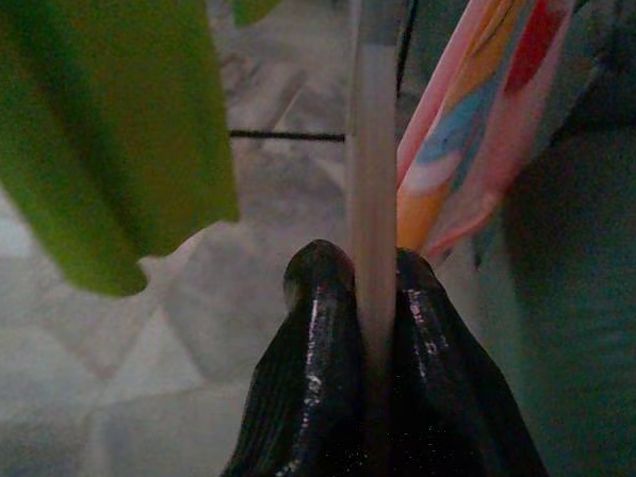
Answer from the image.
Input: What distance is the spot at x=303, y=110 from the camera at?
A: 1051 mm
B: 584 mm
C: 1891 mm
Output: A
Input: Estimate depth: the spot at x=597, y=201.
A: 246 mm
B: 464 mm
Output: B
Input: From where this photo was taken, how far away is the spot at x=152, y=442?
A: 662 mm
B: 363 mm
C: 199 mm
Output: A
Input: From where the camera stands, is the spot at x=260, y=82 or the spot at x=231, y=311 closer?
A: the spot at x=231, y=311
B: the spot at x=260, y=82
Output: A
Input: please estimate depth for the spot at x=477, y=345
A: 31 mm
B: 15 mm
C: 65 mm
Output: C
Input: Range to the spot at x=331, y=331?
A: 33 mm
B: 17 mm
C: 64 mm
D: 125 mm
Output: C
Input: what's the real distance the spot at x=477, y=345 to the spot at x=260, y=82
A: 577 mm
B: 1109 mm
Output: B
